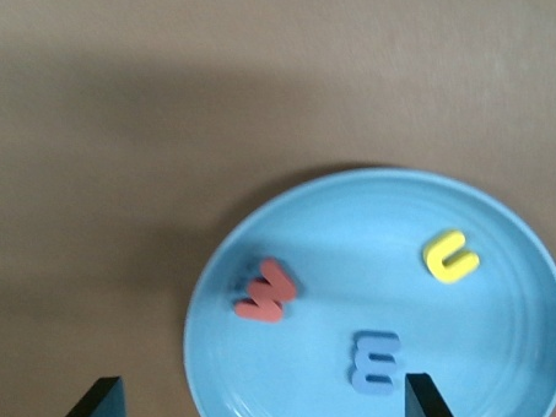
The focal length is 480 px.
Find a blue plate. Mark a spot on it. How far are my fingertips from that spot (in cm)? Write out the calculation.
Where the fingertips would meet: at (266, 380), depth ~ 16.4 cm
Blue plate: at (276, 399), depth ~ 27.0 cm
Forward = object depth - fingertip depth = 27.0 - 16.4 = 10.6 cm
Right of the fingertips ~ -0.1 cm
Down from the fingertips ~ 5.0 cm
Straight-line distance = sqrt(forward**2 + right**2 + down**2) = sqrt(10.6**2 + (-0.1)**2 + 5.0**2) = 11.7 cm
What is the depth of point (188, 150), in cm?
24.2
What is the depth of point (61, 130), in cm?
24.1
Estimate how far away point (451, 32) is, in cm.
22.6
